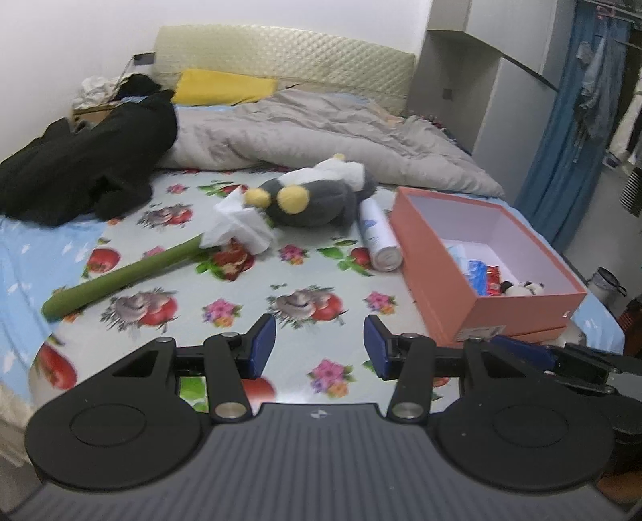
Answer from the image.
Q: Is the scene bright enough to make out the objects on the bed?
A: Yes, the scene is brightly lit and the objects on the bed are easy to make out.
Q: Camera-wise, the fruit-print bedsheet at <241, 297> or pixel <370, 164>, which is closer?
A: The fruit-print bedsheet at <241, 297>
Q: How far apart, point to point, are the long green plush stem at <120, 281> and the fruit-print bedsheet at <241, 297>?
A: 7.8 inches
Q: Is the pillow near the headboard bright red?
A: No, the pillow near the headboard is yellow.
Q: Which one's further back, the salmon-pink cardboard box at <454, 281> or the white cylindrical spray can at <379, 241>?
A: The white cylindrical spray can
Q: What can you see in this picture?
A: Your black gripper is in front of a bed with a patterned sheet, holding a plush toy, a long green item, a white cylinder, an open pink box, dark clothing and a grey quilt, with cabinets and a blue curtain behind.
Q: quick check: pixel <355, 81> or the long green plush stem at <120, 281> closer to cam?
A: The long green plush stem at <120, 281>
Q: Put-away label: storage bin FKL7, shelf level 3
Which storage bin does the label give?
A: Storage bin FKL7
